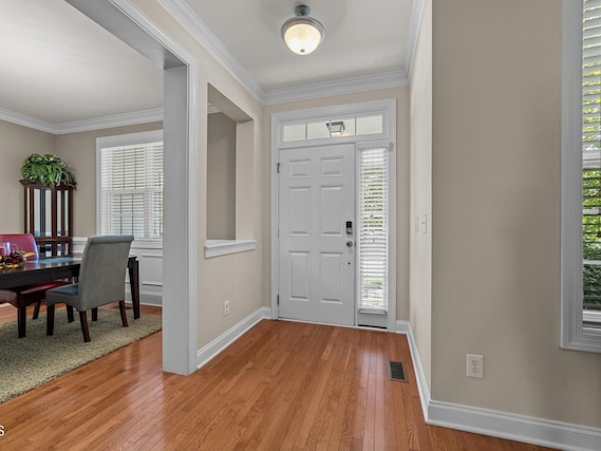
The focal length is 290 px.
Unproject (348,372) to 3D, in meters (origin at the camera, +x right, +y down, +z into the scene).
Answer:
(0.36, 1.11, 2.16)

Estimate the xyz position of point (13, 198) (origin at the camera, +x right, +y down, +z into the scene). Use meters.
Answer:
(-4.04, -0.39, 4.13)

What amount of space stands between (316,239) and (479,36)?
2.19 m

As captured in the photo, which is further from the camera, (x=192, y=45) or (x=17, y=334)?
(x=17, y=334)

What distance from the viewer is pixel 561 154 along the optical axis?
1404 mm

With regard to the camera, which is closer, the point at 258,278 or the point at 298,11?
the point at 298,11

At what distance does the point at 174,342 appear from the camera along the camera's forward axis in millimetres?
2157

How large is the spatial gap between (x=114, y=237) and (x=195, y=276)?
1.20 metres

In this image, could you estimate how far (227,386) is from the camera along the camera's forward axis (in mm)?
1986

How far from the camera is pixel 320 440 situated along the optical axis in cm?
147

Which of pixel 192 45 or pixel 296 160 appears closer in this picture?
pixel 192 45

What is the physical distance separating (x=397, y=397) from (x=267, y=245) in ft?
6.78

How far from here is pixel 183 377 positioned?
2.10 metres

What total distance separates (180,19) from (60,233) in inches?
153

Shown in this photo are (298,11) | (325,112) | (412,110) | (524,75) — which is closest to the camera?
(524,75)

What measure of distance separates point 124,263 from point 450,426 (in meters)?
3.12

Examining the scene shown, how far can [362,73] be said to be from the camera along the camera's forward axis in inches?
116

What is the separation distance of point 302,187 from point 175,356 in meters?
2.02

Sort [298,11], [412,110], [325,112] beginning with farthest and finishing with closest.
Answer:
[325,112], [412,110], [298,11]

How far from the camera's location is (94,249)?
2668 millimetres

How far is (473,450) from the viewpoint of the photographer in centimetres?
139

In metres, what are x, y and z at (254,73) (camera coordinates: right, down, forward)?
(-0.48, -1.57, 2.97)

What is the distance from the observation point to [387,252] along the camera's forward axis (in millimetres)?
2977
